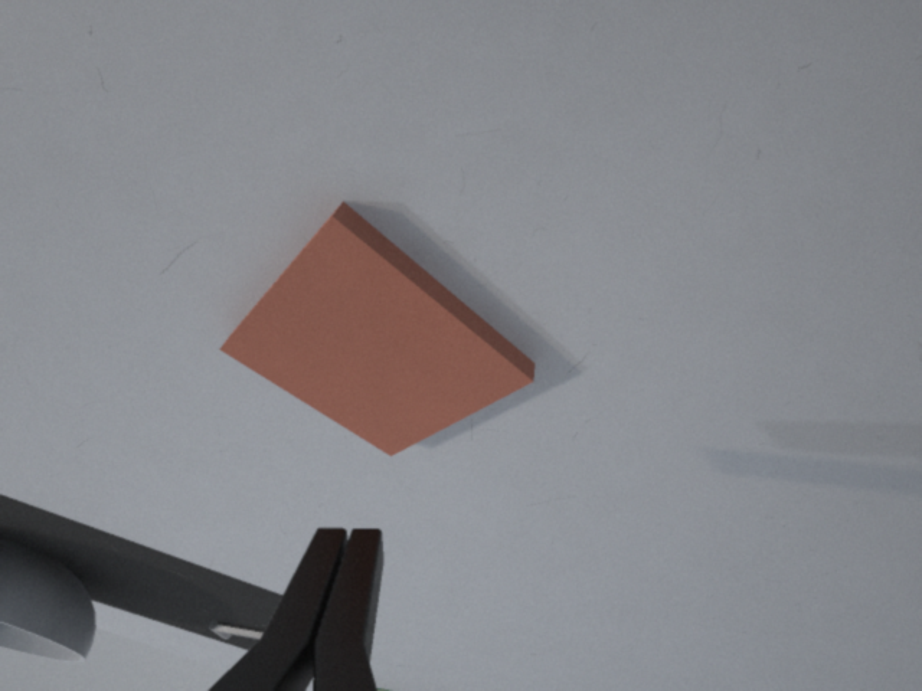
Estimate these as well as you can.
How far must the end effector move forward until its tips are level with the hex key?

20.5 cm

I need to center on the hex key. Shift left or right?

Left

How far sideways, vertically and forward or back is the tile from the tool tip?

Right 0.3 cm / up 4.2 cm / forward 3.1 cm

